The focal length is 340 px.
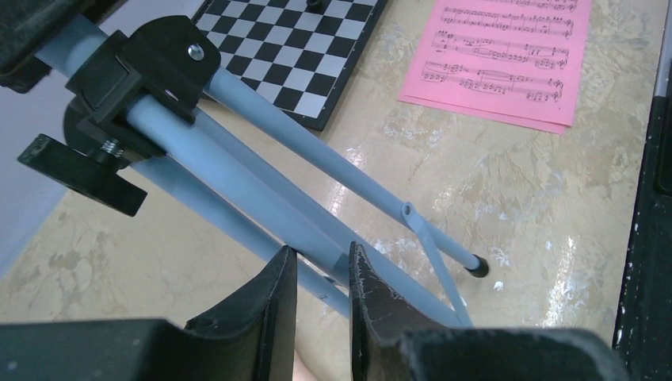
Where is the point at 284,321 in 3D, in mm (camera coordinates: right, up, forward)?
(-11, -26, 69)

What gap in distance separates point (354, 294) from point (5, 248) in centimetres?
61.7

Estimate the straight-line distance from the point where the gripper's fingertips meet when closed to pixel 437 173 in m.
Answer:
0.300

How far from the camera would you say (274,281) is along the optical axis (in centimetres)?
9.8

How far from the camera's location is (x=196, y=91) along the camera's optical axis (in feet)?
0.422

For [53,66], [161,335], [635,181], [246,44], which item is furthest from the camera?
[246,44]

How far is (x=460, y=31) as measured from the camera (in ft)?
1.631

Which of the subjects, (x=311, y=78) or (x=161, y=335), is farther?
(x=311, y=78)

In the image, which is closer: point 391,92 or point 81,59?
point 81,59

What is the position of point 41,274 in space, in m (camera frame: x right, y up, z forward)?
(-0.405, -0.109, 0.455)

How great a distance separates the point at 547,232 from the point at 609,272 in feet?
0.218

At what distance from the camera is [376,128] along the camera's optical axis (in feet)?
1.495

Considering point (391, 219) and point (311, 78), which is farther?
point (311, 78)

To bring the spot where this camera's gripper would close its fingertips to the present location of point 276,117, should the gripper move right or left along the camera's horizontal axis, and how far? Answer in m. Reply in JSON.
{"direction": "left", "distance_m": 0.023}

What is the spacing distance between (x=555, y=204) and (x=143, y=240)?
50.9cm

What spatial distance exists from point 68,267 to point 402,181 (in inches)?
18.01

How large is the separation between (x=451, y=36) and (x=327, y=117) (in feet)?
0.741

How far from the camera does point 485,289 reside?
1.169 ft

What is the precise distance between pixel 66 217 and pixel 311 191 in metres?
0.363

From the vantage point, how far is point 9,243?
478 mm

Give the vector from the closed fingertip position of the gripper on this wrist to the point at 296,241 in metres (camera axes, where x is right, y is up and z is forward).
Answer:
(-0.010, 0.005, -0.012)

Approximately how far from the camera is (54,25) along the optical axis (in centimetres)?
9.6

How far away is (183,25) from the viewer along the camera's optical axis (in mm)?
127

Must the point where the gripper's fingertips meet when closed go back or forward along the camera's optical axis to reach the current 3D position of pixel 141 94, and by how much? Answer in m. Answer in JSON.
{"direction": "back", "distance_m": 0.029}

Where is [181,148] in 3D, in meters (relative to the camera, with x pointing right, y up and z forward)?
(-0.059, 0.017, 0.124)

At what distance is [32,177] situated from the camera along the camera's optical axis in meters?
0.485

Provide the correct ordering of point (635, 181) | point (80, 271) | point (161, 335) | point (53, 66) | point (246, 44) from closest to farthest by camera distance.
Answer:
point (161, 335), point (53, 66), point (635, 181), point (80, 271), point (246, 44)
